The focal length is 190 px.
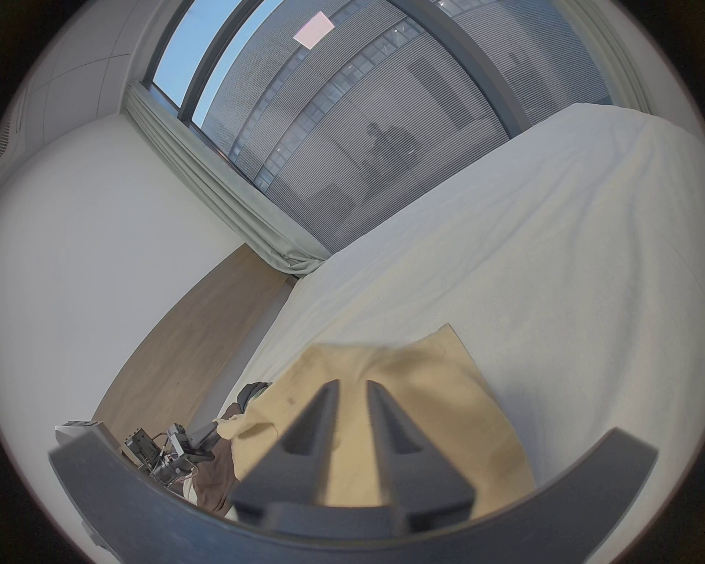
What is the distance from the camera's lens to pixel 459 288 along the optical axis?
0.29m

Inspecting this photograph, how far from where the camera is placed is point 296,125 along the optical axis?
852mm

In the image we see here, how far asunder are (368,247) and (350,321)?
1.370ft

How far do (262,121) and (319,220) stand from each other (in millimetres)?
721

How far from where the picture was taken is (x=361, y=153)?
895 millimetres

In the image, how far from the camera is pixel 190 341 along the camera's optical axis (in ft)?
2.44

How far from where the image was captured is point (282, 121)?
846 millimetres

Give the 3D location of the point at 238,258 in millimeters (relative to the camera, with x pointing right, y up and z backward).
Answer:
(-727, 156, -1113)

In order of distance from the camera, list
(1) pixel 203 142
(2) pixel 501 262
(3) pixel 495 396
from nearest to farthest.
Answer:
(3) pixel 495 396, (2) pixel 501 262, (1) pixel 203 142

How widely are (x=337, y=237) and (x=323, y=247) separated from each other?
0.380ft

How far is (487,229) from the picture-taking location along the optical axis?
12.95 inches

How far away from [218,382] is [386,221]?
1.15 meters

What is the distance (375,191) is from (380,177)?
3.45 inches

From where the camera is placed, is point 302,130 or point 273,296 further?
point 273,296

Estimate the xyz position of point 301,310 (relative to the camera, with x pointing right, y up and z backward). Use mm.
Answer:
(-220, -123, -820)

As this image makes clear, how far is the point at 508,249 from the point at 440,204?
0.40 metres

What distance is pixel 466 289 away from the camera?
0.909 feet

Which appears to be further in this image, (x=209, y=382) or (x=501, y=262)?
(x=209, y=382)

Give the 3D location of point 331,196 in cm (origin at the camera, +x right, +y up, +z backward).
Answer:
(-11.7, 51.3, -107.4)

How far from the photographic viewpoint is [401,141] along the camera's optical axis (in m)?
0.82

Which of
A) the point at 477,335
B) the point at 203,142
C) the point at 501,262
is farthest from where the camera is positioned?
the point at 203,142

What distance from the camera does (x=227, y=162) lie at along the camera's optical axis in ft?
3.39

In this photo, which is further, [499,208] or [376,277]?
[376,277]
